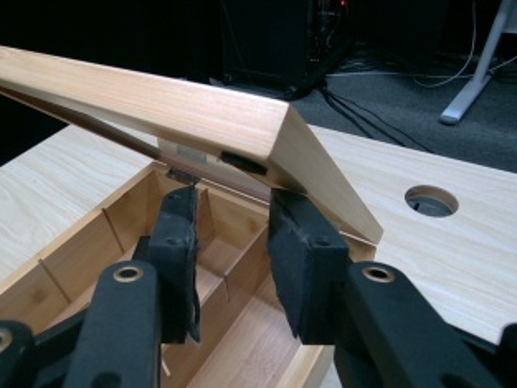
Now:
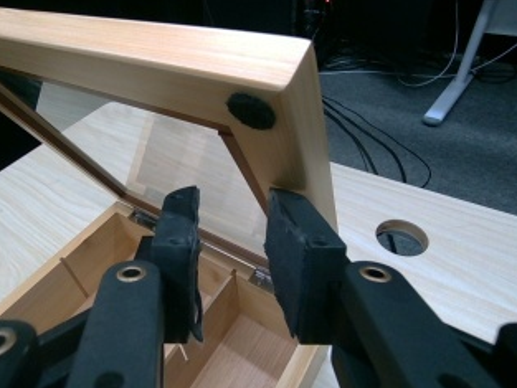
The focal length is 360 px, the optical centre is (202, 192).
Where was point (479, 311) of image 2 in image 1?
[513, 264]
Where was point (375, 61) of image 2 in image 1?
[390, 63]
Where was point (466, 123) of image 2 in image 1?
[484, 122]
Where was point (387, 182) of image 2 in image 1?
[414, 153]
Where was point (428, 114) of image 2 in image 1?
[445, 113]
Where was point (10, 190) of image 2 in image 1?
[43, 164]
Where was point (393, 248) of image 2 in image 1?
[423, 212]
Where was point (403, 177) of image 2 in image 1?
hidden
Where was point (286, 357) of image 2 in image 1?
hidden
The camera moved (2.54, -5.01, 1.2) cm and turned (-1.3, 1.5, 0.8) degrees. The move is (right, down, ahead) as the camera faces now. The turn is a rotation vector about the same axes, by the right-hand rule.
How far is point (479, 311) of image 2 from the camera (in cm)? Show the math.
Match in image 1: (513, 264)
Lens distortion: small
Corrected for the turn = (513, 264) rotated by (1.3, -1.5, -0.8) degrees = (497, 250)
Shift in y = 250 - 311 = -61 px
Pixels from centre = 250 - 192 = 58 px
Depth = (focal length · move down - pixels from centre · move ahead) / shift = (360 · (-5.01) - 58 · 1.2) / (-61) = (-1803.6 - 69.6) / (-61) = -1873.2 / (-61) = 30.7 cm
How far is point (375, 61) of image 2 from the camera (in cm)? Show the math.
Match in image 1: (390, 63)
Lens distortion: small
Corrected for the turn = (390, 63) rotated by (1.3, -1.5, -0.8) degrees = (378, 53)
Shift in y = 53 - 61 = -8 px, too small to triangulate
Depth ≈ 192.4 cm
